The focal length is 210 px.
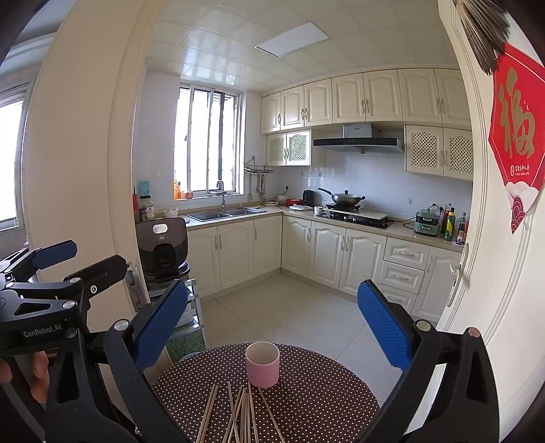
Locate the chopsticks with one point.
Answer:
[242,415]

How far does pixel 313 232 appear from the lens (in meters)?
2.140

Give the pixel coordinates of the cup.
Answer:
[262,364]

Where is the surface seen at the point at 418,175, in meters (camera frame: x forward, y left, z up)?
(1.679, -1.444, 0.456)

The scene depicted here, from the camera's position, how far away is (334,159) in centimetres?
238.0

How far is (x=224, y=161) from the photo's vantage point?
2.518 metres

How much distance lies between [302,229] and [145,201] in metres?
1.618

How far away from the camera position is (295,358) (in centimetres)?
51.3

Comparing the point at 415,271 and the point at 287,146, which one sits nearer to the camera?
the point at 415,271

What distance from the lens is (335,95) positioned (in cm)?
181.8

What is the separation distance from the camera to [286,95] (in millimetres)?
2268

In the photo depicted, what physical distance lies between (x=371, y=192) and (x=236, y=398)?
7.285 ft

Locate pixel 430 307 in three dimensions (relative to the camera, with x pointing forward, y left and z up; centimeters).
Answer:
(129.7, -134.5, -73.1)

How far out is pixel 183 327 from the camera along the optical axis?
3.417 ft

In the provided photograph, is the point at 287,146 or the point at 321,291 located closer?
the point at 321,291

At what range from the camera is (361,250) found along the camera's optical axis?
5.815ft

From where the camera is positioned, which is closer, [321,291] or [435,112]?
[435,112]

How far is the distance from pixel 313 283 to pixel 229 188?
60.79 inches

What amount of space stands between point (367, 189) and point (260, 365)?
216.1 centimetres
